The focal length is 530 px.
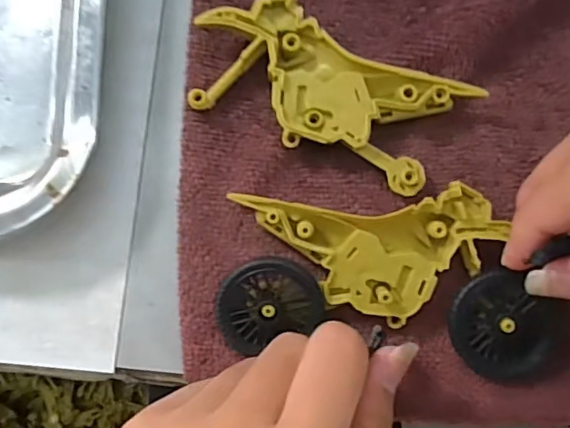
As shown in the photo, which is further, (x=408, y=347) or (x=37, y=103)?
(x=37, y=103)

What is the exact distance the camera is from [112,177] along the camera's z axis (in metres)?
0.204

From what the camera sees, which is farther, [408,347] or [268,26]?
[268,26]

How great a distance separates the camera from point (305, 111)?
0.639 feet

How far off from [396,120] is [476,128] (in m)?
0.034

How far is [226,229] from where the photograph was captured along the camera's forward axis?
0.201m

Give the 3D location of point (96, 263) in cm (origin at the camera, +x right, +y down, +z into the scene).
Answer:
(-7.2, 1.9, 20.2)

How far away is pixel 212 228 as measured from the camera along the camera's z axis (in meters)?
0.200

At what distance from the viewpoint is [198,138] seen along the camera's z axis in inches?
7.91

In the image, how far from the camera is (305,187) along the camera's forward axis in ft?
0.667

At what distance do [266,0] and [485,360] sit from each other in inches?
6.09

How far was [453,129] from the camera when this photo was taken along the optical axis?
0.206 metres

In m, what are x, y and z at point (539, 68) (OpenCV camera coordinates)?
(0.102, -0.059, 0.209)

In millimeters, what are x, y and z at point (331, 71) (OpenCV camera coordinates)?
(18, -54, 198)

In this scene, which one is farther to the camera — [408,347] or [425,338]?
[425,338]

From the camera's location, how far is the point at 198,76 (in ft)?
0.665

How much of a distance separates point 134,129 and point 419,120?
111 millimetres

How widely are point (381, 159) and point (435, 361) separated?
0.256 ft

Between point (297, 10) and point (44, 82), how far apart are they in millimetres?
104

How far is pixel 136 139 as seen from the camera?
0.207 meters

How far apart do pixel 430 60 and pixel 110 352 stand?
0.539 feet
